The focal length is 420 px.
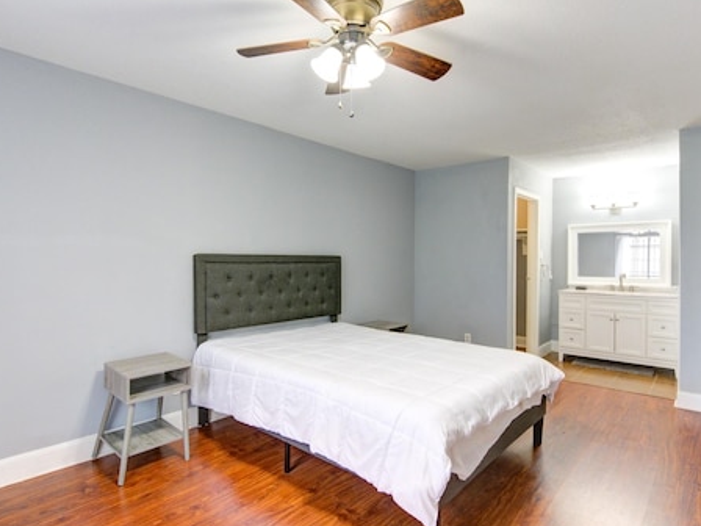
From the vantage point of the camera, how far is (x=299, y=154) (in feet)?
13.0

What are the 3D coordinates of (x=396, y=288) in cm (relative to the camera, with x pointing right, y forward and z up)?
(56, 516, -31)

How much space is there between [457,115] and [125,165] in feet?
8.07

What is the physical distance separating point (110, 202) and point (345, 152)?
2.42 m

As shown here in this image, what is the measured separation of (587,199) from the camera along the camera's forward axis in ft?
18.3

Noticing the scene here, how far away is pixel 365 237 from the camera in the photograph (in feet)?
15.4

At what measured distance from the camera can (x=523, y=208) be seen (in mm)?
6043

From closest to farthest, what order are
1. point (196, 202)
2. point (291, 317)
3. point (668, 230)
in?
point (196, 202) < point (291, 317) < point (668, 230)

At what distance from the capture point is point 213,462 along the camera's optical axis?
2.66 meters

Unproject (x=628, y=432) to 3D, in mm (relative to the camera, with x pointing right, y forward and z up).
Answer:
(2053, 3197, -1257)

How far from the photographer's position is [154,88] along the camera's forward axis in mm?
2821

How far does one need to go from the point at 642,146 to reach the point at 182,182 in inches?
169

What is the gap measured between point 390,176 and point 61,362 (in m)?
3.76

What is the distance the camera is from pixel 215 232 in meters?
3.29

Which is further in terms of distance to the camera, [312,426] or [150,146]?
[150,146]

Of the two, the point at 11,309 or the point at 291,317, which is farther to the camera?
the point at 291,317

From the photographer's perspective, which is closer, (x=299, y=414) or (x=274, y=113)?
(x=299, y=414)

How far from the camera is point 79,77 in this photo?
256 centimetres

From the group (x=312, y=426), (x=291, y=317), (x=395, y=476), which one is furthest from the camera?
(x=291, y=317)

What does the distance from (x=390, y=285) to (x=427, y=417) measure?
10.7 ft

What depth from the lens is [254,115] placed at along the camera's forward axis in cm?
333

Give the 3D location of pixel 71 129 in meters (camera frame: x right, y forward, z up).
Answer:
(-1.73, 2.54, 0.83)

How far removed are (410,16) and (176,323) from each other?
8.24 ft
